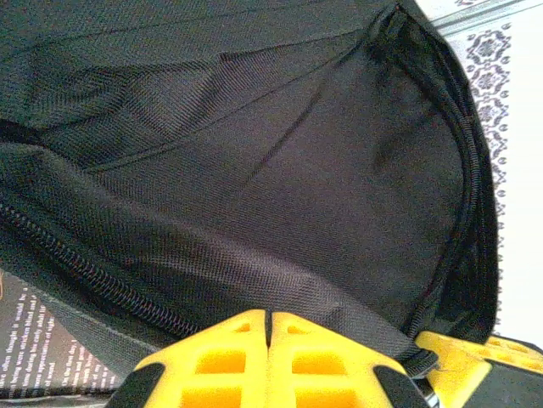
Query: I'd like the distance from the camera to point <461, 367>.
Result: About 6.7 inches.
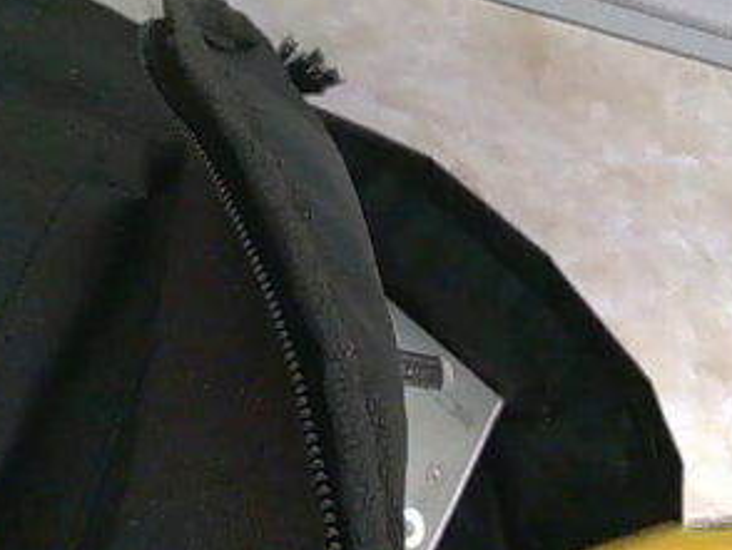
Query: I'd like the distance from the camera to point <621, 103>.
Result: About 21.7 inches.
